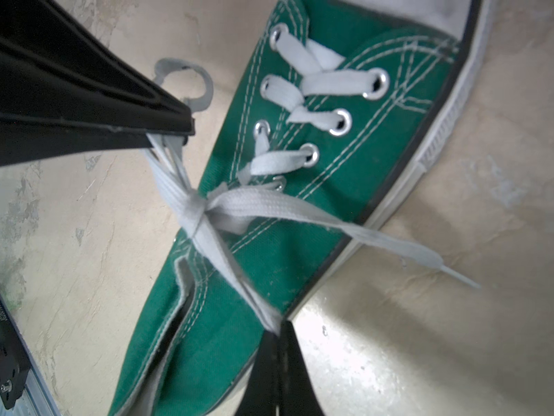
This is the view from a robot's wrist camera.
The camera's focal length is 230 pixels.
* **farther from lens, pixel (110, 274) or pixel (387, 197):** pixel (110, 274)
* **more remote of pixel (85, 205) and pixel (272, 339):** pixel (85, 205)
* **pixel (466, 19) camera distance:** 3.0 inches
